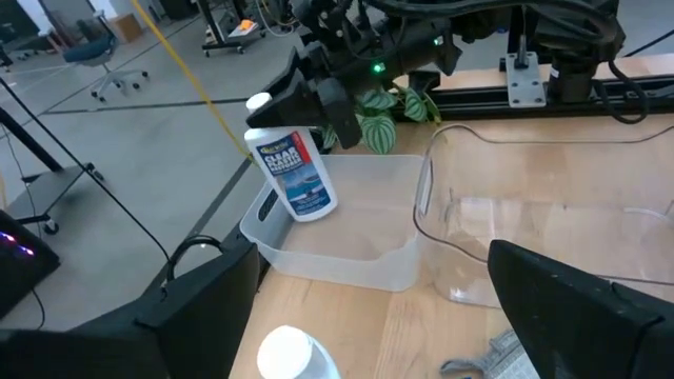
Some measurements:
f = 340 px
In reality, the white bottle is 7 cm wide.
